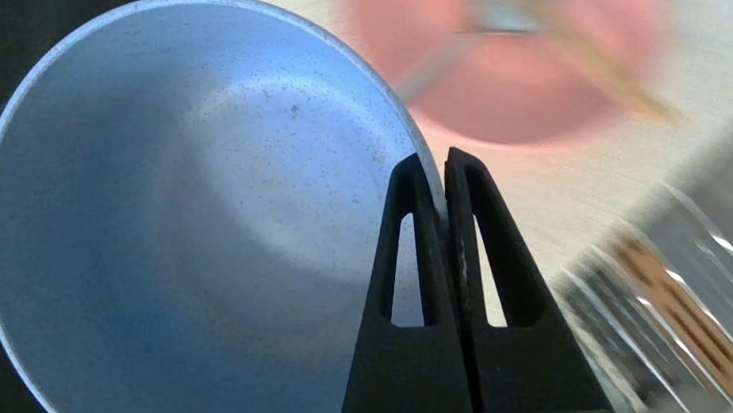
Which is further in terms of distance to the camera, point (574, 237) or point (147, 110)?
point (574, 237)

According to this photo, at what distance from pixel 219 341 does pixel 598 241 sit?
0.737ft

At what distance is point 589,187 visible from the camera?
311mm

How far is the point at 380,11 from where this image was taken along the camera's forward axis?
1.103 ft

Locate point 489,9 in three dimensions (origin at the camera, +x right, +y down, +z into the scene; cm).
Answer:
(8.2, -13.0, 33.5)

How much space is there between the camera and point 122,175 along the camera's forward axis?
18.0 cm

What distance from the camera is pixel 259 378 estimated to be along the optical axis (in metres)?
0.175

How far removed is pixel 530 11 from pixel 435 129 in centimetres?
11.1

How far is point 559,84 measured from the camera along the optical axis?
31.8 cm

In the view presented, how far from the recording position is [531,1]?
1.126 ft

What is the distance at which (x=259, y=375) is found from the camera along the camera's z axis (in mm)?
175

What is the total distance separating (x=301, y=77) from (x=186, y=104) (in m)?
0.041

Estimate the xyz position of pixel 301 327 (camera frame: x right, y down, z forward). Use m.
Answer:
(-0.022, 0.042, 0.181)

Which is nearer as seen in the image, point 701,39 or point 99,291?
point 99,291

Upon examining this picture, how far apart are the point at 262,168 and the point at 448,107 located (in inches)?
6.39

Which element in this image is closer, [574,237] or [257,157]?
[257,157]

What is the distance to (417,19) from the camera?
337 mm
